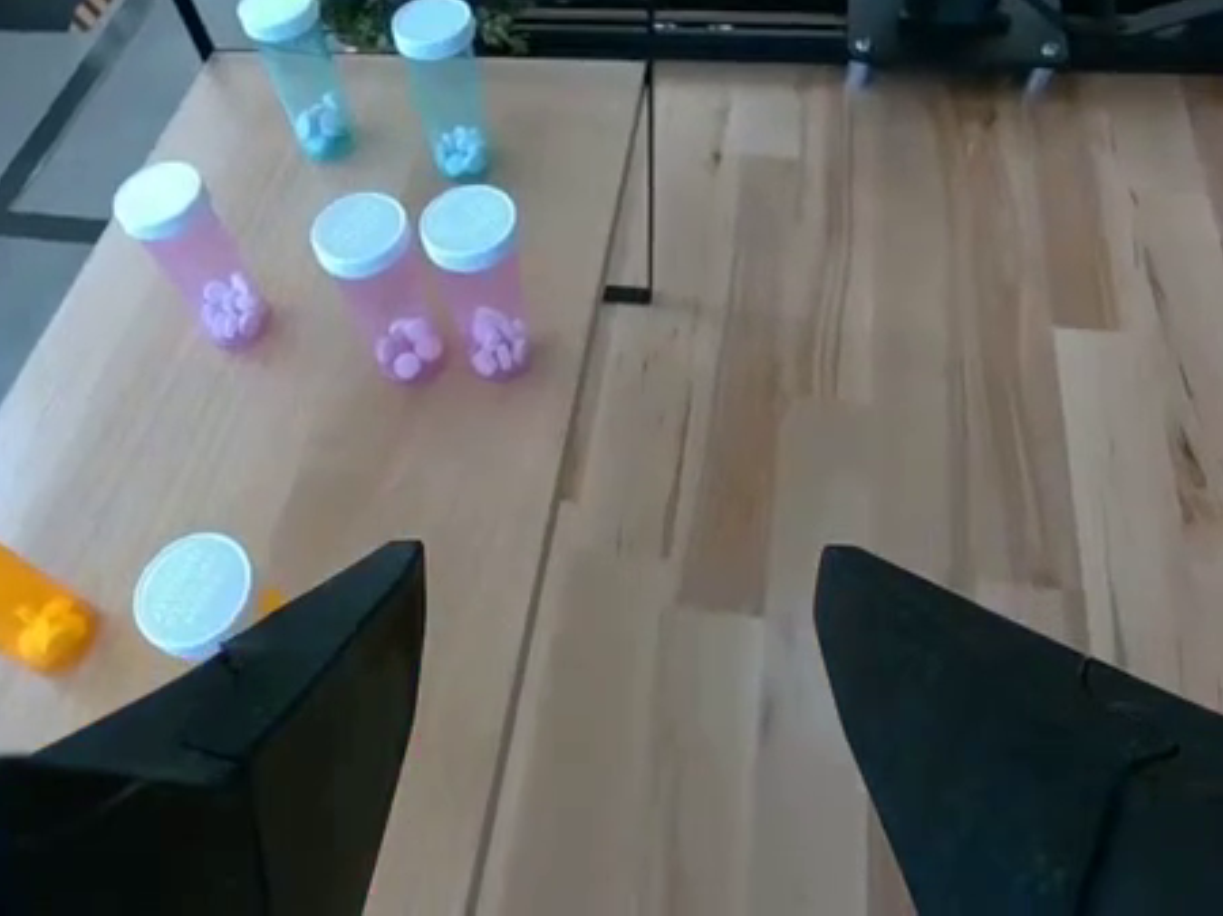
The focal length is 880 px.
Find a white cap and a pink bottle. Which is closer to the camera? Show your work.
White cap: at (433, 28), depth ≈ 28.3 cm
Pink bottle: at (161, 207), depth ≈ 25.6 cm
Compare the depths: 25.6 < 28.3
Closer: pink bottle
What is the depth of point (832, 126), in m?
0.534
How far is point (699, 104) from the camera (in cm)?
55.7
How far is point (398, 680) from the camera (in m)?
0.091
